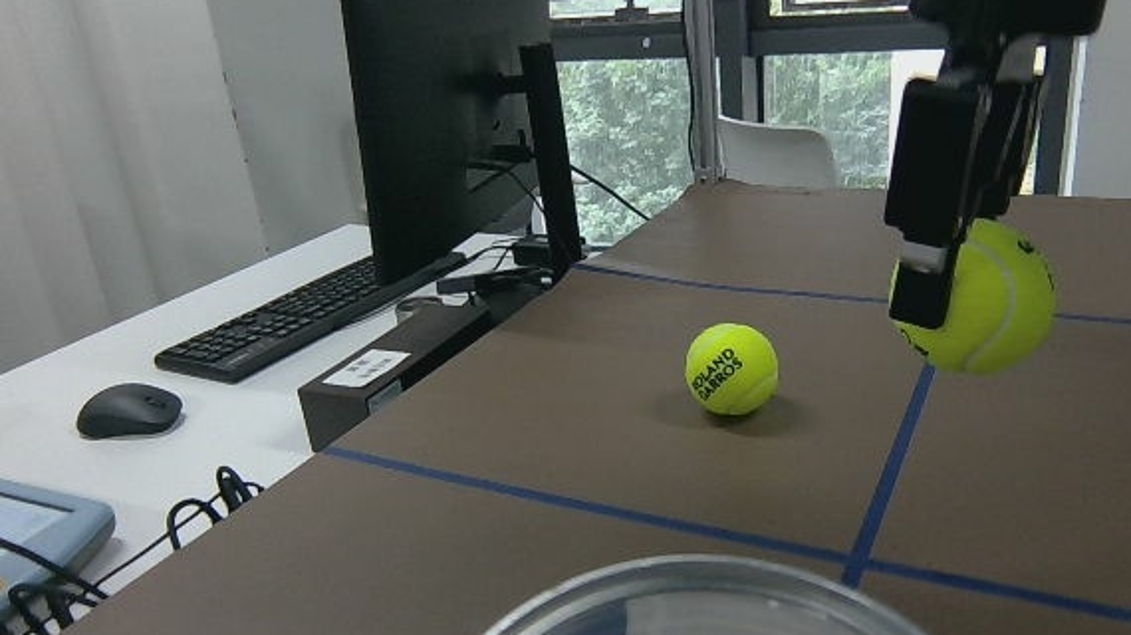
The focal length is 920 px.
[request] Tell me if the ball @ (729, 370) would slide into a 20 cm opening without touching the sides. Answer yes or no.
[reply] Yes
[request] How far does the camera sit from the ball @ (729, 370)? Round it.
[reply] Its depth is about 66 cm.
